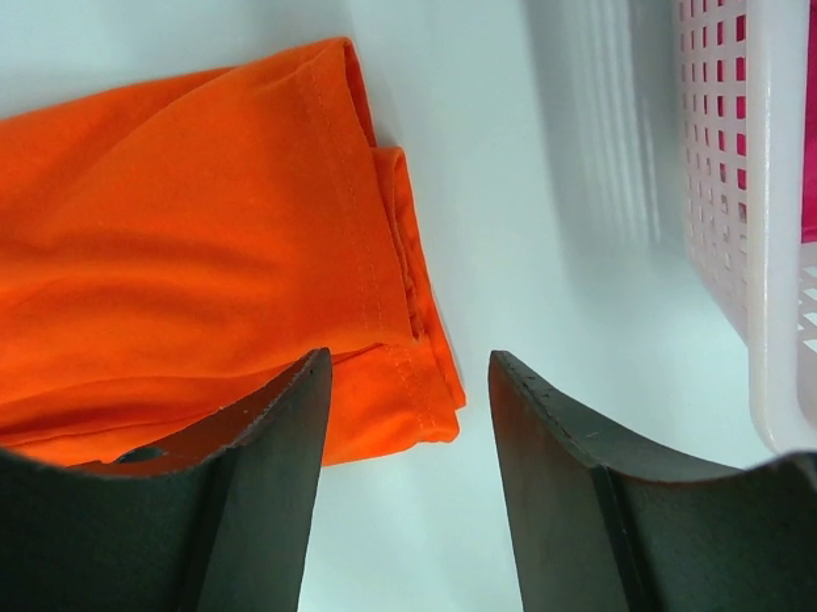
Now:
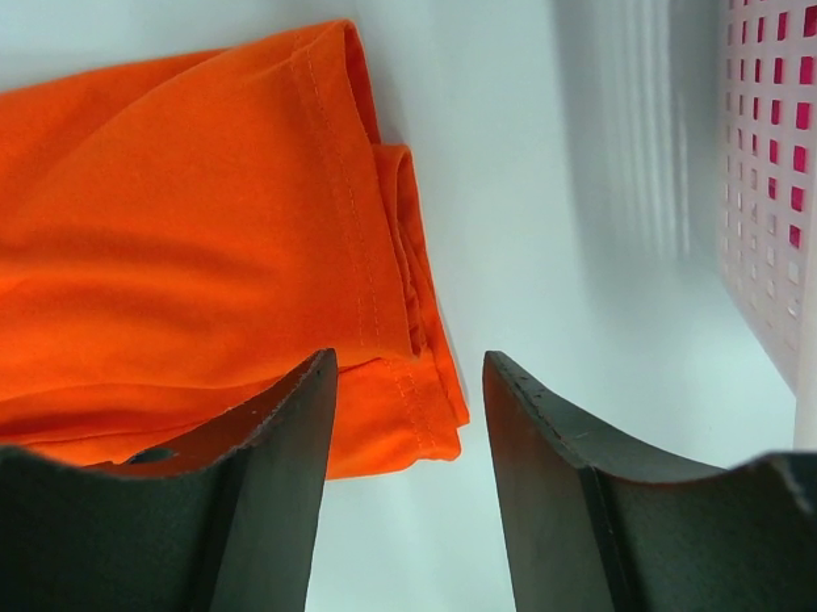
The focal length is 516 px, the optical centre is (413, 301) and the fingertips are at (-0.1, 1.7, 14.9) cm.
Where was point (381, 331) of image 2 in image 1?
[384, 317]
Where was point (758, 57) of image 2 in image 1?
[704, 60]
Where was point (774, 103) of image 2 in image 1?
[719, 98]
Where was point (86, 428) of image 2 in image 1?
[107, 421]
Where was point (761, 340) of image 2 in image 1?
[722, 310]
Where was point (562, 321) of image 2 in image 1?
[547, 305]
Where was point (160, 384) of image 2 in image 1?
[178, 375]
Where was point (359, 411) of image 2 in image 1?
[363, 395]
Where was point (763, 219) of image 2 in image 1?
[718, 201]
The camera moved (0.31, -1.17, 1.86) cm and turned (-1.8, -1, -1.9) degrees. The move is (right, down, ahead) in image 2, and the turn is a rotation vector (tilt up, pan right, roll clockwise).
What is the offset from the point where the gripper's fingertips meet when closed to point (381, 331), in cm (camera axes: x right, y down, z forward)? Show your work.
Match in image 1: (384, 317)
Lens distortion: small
With the camera's turn undone = (384, 317) rotated by (1.8, 1, 1.9) degrees = (393, 300)
Disparity in y = 300 - 331 = -31 px
Pixels from centre = 300 - 301 = -1 px
Depth = (focal length * move down - pixels from centre * move ahead) / disparity = (516 * (-1.17) - (-1) * 1.86) / (-31) = (-603.72 - (-1.86)) / (-31) = -601.86 / (-31) = 19.4 cm
Right of the camera = (x - centre x) * depth / focal length = (381 - 413) * 19.4 / 516 = -1.2 cm
Down from the camera = (y - centre y) * depth / focal length = (331 - 301) * 19.4 / 516 = 1.1 cm
Offset = (right, down, depth) - fingertips = (-1.2, 1.1, 19.4) - (-0.1, 1.7, 14.9) = (-1.1, -0.6, 4.5) cm
Would the fingertips close on that exact spot? no
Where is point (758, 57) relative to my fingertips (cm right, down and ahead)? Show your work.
Match in image 1: (704, 60)
Lens distortion: small
With the camera's turn undone = (704, 60) rotated by (1.8, 1, 1.9) degrees = (729, 48)
Disparity in x = 729 - 758 = -29 px
Pixels from centre = 729 - 413 = 316 px
Depth = (focal length * move right - pixels from centre * move ahead) / disparity = (516 * 0.31 - 316 * 1.86) / (-29) = (159.96 - 587.76) / (-29) = -427.8 / (-29) = 14.8 cm
Right of the camera ~ 10.1 cm
Down from the camera ~ -7.1 cm
Offset = (right, down, depth) - fingertips = (10.1, -7.1, 14.8) - (-0.1, 1.7, 14.9) = (10.2, -8.8, -0.1) cm
Would the fingertips close on that exact spot? no
